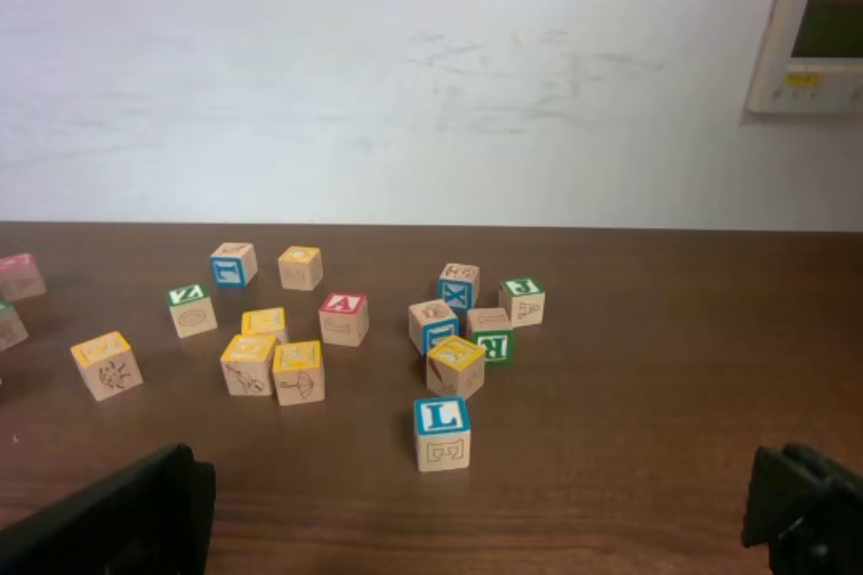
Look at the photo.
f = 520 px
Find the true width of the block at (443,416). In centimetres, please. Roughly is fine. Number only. 3
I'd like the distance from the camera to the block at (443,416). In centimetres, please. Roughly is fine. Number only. 30
